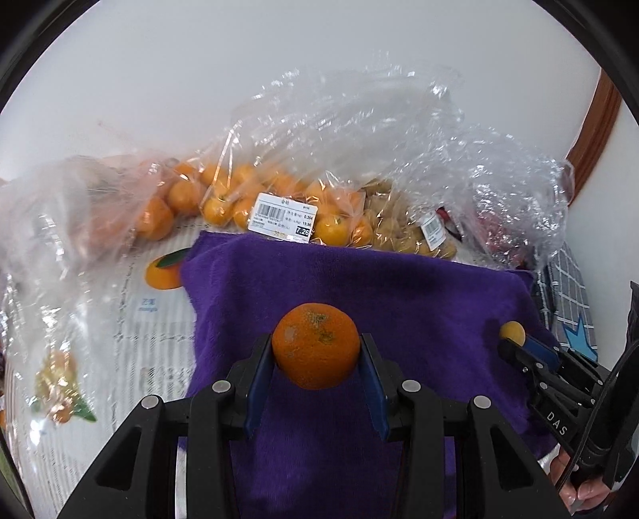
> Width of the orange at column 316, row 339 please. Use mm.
Side to side, the width of the orange at column 316, row 339 is about 39 mm.
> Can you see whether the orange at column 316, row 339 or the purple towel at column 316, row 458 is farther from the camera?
Of the orange at column 316, row 339 and the purple towel at column 316, row 458, the one with the larger depth is the purple towel.
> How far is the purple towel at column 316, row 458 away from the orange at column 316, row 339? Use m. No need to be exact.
The purple towel at column 316, row 458 and the orange at column 316, row 339 sit about 0.09 m from each other.
